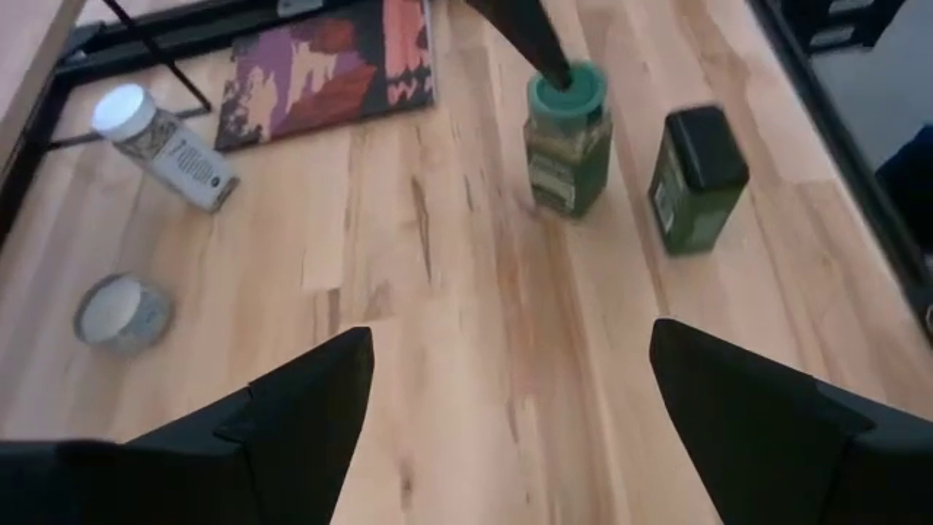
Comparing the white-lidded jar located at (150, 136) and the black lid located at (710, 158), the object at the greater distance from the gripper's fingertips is the white-lidded jar.
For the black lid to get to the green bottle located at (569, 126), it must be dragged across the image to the left.
